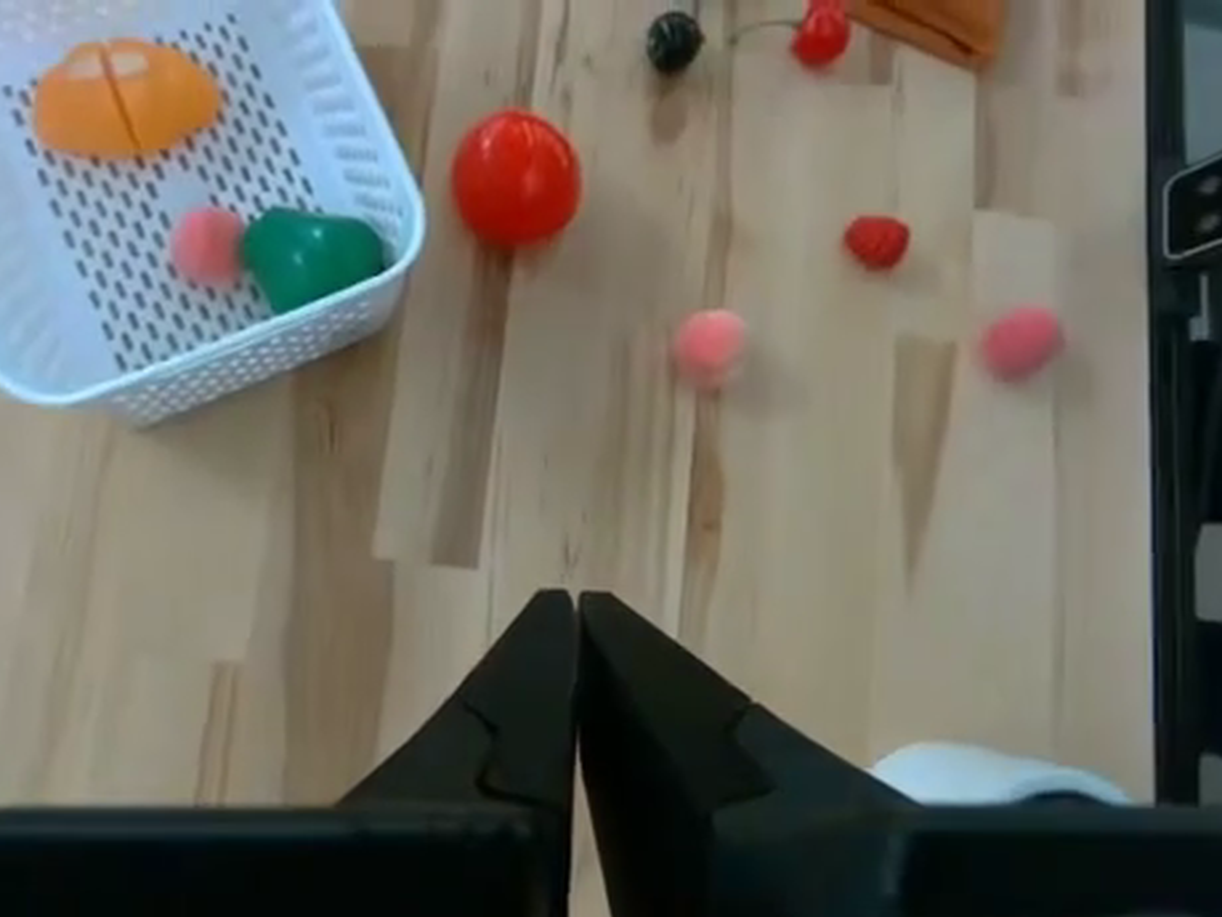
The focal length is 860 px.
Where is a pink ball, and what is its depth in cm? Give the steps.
Position in the image: (205, 243)
Opposite edges: (207, 208), (207, 285)
Apparent span = 285 - 208 = 77 px
True span ~ 3.0 cm
Distance = focal length * true span / apparent span = 860 * 3.0 / 77 = 33.5 cm
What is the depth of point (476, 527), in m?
0.363
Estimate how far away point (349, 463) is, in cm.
36.0
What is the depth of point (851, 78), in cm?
41.9
